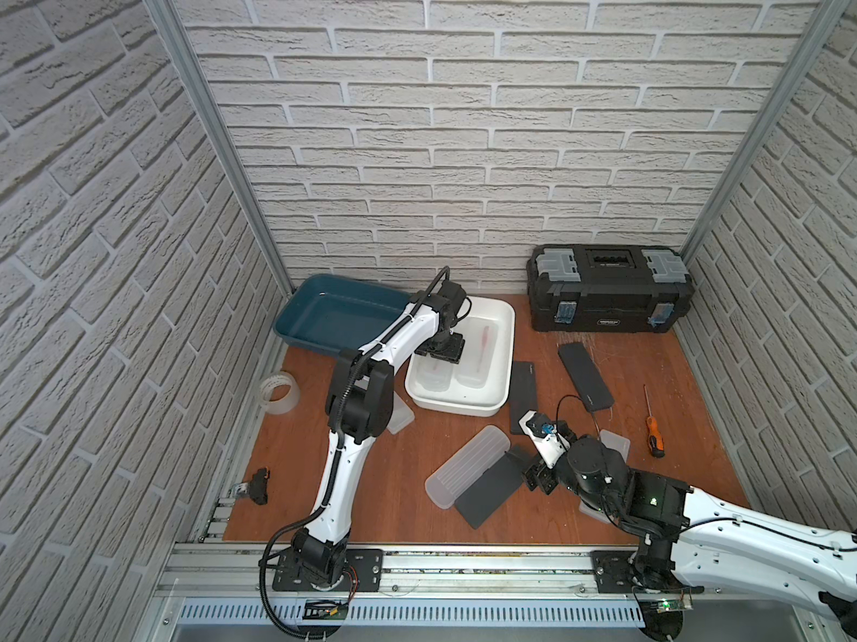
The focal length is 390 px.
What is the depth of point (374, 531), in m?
0.805
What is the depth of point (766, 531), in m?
0.488
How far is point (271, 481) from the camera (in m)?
0.865
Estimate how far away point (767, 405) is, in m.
0.859
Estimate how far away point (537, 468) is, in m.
0.656
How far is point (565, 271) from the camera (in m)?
1.039
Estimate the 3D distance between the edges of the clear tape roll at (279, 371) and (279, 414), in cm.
10.6
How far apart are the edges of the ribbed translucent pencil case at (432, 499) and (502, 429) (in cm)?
22.0
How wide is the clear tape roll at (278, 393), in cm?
11.9
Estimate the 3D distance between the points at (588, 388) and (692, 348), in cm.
38.2
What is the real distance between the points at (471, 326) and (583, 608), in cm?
67.0
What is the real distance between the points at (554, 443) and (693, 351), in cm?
74.5
